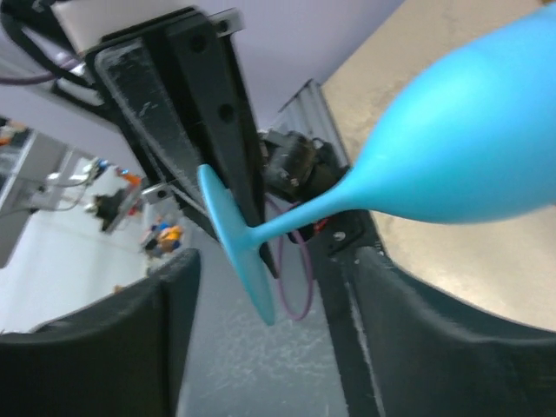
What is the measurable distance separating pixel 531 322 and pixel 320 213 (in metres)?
0.29

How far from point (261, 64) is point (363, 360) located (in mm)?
560

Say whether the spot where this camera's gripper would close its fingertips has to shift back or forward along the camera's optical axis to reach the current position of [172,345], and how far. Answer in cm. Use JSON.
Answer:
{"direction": "back", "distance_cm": 4.2}

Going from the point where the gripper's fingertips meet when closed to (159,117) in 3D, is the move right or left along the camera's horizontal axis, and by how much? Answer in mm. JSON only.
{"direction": "left", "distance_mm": 55}

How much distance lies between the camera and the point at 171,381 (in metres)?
0.11

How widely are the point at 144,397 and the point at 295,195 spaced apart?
0.44 m

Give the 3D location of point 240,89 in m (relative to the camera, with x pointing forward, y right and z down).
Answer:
(0.216, -0.021, -0.067)

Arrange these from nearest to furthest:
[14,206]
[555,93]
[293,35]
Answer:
[555,93] → [293,35] → [14,206]

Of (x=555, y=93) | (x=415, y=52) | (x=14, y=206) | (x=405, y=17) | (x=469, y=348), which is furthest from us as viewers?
(x=14, y=206)

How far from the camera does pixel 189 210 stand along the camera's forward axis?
224 millimetres

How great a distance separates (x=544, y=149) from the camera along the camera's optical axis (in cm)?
12.9

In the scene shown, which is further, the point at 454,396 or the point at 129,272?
the point at 129,272

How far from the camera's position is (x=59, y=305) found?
2.37m

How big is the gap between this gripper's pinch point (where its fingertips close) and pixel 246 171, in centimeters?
5.1

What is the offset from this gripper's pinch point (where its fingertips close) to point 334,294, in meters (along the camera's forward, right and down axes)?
(0.360, 0.077, 0.099)

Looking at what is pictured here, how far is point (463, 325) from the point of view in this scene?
71mm

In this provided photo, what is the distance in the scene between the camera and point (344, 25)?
2.251 feet

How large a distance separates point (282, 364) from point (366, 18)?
1.978 ft

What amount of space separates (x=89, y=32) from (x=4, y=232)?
1087mm

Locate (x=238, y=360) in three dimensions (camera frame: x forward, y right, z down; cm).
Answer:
(61.3, -6.5, 24.8)

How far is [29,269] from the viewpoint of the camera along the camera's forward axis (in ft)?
7.73

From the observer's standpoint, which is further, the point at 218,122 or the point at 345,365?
the point at 345,365

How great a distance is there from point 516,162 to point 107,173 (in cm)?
173.0

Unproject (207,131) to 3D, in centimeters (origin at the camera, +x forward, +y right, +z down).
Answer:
(18.1, -3.4, -3.7)

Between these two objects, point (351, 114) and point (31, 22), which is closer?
point (31, 22)

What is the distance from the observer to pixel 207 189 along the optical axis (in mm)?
150

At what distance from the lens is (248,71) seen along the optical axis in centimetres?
74.3
